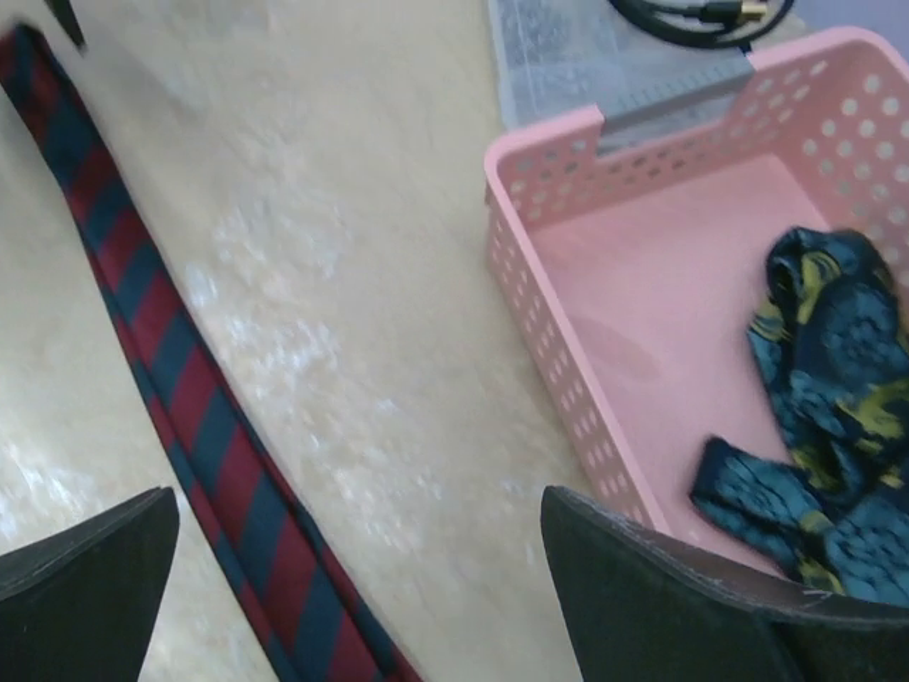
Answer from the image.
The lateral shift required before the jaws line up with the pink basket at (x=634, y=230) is 16.1 centimetres to the right.
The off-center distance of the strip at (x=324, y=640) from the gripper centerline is 1.8 centimetres to the left.
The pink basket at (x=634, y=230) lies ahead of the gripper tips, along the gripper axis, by 22.6 centimetres.
